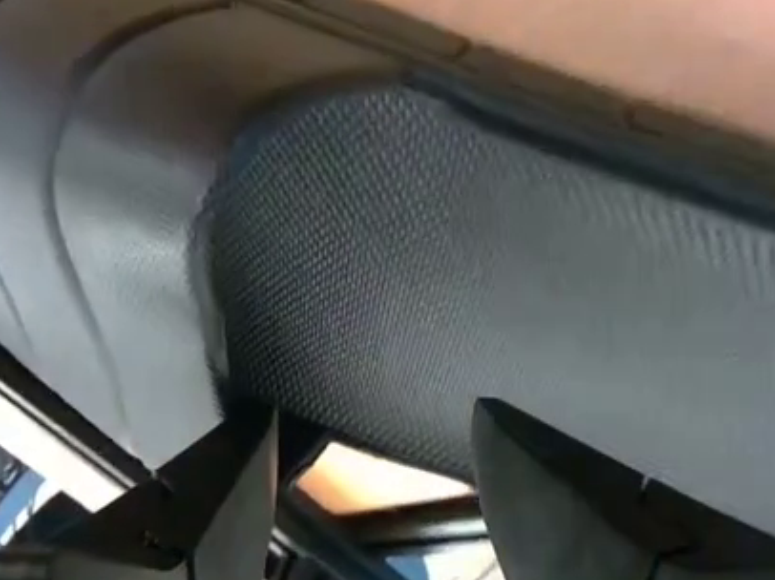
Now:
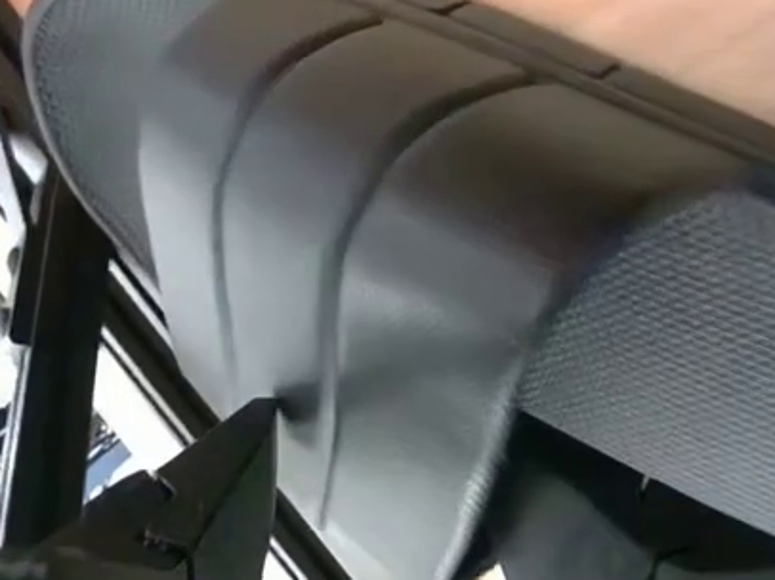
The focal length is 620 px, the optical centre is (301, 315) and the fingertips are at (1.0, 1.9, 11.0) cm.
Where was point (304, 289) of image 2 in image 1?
[35, 221]
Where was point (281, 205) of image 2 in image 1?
out of view
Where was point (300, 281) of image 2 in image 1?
[30, 215]
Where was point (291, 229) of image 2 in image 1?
[7, 167]
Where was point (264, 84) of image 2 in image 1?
out of view
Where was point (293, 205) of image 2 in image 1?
[2, 143]
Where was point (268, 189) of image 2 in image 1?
out of view
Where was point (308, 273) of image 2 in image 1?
[32, 206]
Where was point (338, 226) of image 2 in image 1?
[43, 158]
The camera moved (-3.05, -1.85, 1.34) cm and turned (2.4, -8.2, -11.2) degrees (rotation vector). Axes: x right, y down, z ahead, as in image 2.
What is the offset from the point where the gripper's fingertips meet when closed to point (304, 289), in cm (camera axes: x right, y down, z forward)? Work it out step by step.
In image 1: (35, 221)
Lens distortion: small
Corrected for the turn = (35, 221) rotated by (-2.4, 8.2, 11.2) degrees = (155, 212)
Parallax in x = 155 - 304 = -149 px
Pixels from centre = 155 - 301 = -146 px
Depth = (focal length * move right - pixels from centre * move ahead) / parallax = (620 * (-3.05) - (-146) * 1.34) / (-149) = (-1891 - (-195.64)) / (-149) = -1695.36 / (-149) = 11.4 cm
Right of the camera = (x - centre x) * depth / focal length = (304 - 301) * 11.4 / 620 = 0.1 cm
Down from the camera = (y - centre y) * depth / focal length = (289 - 315) * 11.4 / 620 = -0.5 cm
From the fingertips = (right, down, depth) - fingertips = (0.1, -0.5, 11.4) - (1.0, 1.9, 11.0) = (-0.9, -2.4, 0.4) cm
If I closed now, would that point be between the fingertips? no
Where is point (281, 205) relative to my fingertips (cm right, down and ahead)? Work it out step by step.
In image 1: out of view, so can't triangulate
Depth ~ 10.2 cm
Right of the camera = (x - centre x) * depth / focal length = (281 - 301) * 10.2 / 620 = -0.3 cm
Down from the camera = (y - centre y) * depth / focal length = (205 - 315) * 10.2 / 620 = -1.8 cm
From the fingertips = (right, down, depth) - fingertips = (-0.3, -1.8, 10.2) - (1.0, 1.9, 11.0) = (-1.3, -3.7, -0.8) cm
If I closed now, would that point be between the fingertips? no
